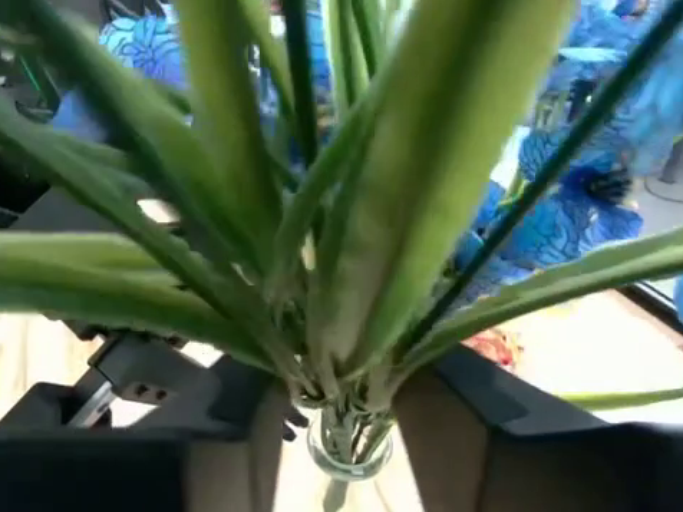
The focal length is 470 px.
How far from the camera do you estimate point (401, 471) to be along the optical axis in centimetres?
33.5

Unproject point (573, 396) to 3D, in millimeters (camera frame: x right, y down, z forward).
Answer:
(192, 117, 404)

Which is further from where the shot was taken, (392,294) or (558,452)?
(392,294)

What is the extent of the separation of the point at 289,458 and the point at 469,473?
0.297 metres

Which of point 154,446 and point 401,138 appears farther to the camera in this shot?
point 401,138

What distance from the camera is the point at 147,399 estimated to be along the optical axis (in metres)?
0.207

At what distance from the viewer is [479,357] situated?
81 mm

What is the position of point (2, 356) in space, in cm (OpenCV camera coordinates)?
(-30.8, 9.2, 39.6)

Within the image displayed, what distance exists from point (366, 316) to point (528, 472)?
0.032 metres

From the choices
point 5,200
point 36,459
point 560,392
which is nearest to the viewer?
point 36,459

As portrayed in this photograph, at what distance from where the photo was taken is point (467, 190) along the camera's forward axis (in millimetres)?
64

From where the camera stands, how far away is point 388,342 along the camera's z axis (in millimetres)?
79

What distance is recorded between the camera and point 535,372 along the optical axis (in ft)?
1.394

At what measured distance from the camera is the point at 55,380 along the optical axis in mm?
378

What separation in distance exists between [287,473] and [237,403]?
0.969 feet

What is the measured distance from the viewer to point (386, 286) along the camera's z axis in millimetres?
72

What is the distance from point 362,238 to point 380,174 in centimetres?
1.0
